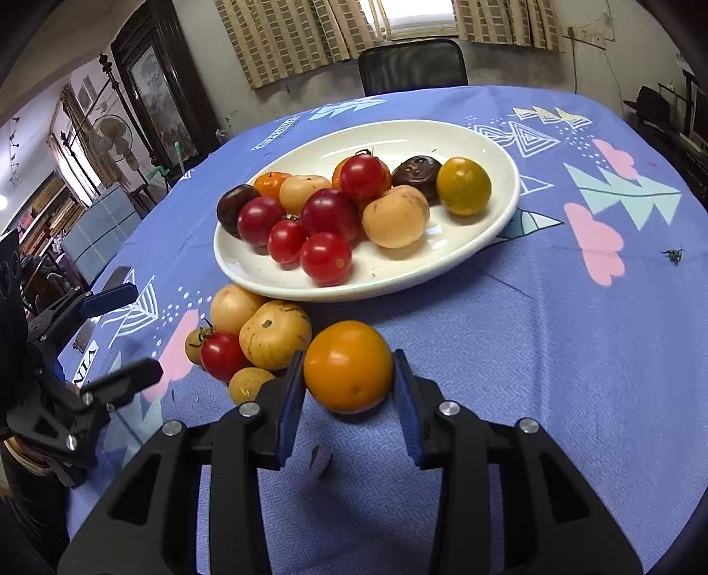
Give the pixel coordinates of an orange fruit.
(x=348, y=366)
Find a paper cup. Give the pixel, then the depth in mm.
This photo doesn't show any paper cup.
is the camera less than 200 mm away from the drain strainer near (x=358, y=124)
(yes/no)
This photo doesn't show any drain strainer.
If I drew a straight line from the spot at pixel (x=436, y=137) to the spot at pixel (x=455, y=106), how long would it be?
~196 mm
